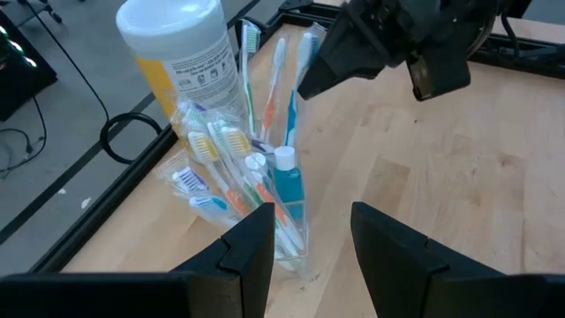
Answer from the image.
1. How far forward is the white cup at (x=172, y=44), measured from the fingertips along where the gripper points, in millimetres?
192 millimeters
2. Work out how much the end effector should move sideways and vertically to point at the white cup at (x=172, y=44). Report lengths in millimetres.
117 millimeters to the left and 68 millimeters up
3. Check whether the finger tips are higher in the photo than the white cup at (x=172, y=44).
no
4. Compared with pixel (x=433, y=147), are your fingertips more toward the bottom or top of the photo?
bottom
